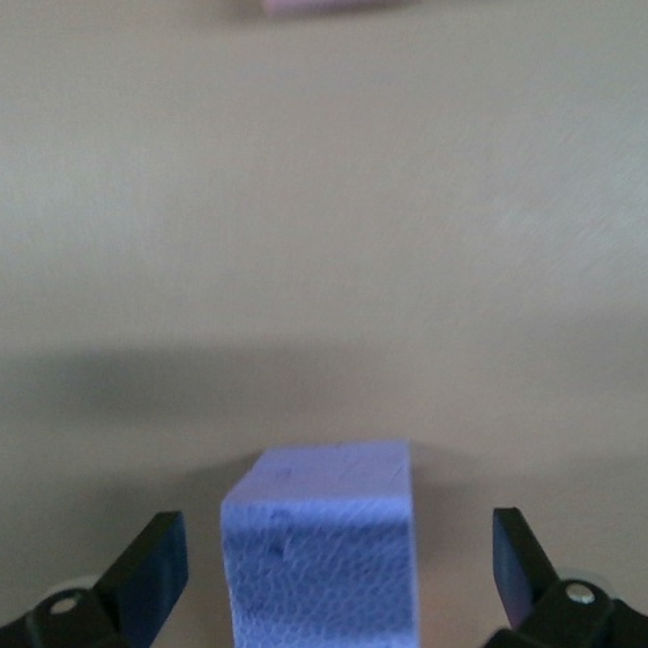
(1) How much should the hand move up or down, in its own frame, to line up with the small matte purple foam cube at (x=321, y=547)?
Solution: Down 0.7 centimeters
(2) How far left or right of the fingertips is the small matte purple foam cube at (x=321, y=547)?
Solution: Left 0.6 centimeters
